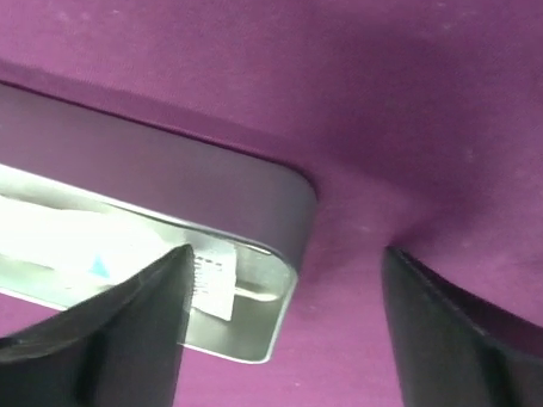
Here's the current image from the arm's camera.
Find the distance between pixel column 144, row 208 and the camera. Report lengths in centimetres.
12.2 cm
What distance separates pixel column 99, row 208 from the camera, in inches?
5.9 in
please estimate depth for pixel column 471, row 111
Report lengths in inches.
4.1 in
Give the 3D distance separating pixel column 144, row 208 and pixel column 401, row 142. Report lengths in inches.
2.7 in
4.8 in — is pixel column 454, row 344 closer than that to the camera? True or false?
true
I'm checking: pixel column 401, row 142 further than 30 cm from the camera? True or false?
false
